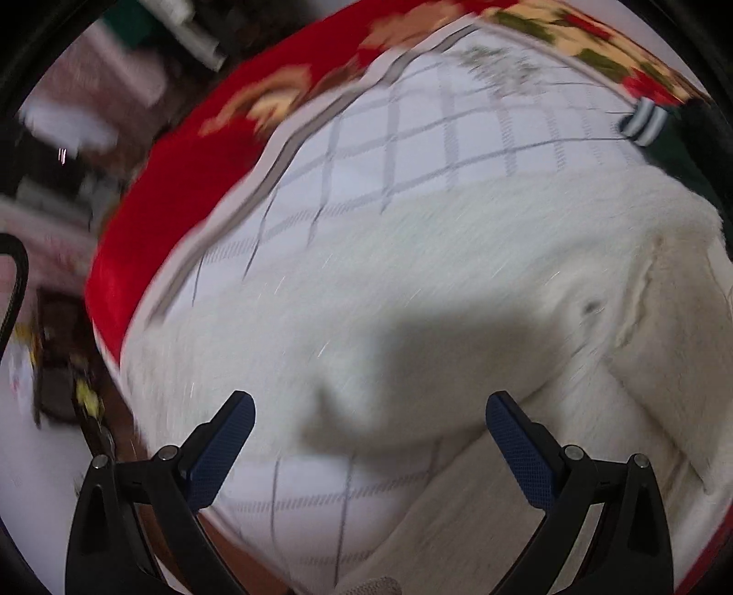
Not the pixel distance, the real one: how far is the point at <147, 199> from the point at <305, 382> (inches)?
13.2
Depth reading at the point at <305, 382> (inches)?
6.8
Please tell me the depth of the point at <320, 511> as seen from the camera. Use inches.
6.3
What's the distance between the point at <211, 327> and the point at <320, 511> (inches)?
6.5
